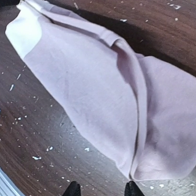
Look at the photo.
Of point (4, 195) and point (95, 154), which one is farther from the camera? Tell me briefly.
Point (4, 195) is further away.
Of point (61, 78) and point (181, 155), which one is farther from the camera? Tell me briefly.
Point (61, 78) is further away.
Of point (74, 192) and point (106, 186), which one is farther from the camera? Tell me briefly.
Point (106, 186) is further away.
